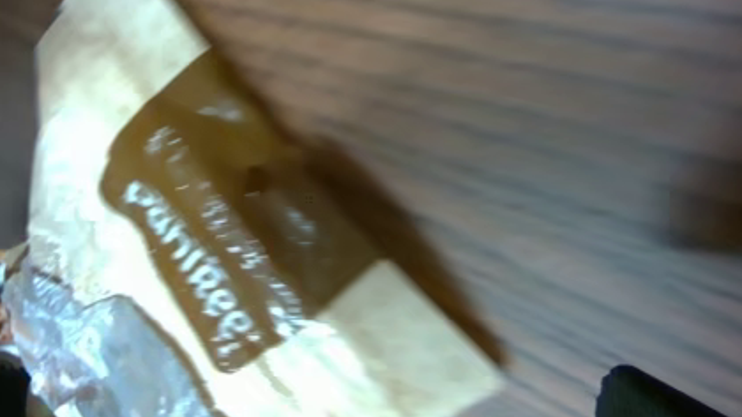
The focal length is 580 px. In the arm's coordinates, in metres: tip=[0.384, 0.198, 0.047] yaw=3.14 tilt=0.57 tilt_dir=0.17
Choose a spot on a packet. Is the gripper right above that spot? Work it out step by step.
Packet: pixel (227, 327)
Going straight down, the gripper lands at: (450, 236)
Gap right in the picture ≈ -0.052 m
Gap up in the picture ≈ -0.037 m
Picture right, in the arm's axes = (cos(yaw), sin(yaw)) = (cos(3.14), sin(3.14)) = (-1.000, 0.002)
Picture up, in the arm's axes = (-sin(yaw), cos(yaw)) = (-0.002, -1.000)
Move = gap right * picture right + gap up * picture up = -0.052 * (-1.000, 0.002) + (-0.037) * (-0.002, -1.000) = (0.052, 0.037) m
Goal = tip + move = (0.384, 0.198) + (0.052, 0.037) = (0.436, 0.235) m
Distance to move = sqrt(0.052^2 + 0.037^2) = 0.064 m
Lined up (within 0.02 m)? 0.064 >= 0.02, so no
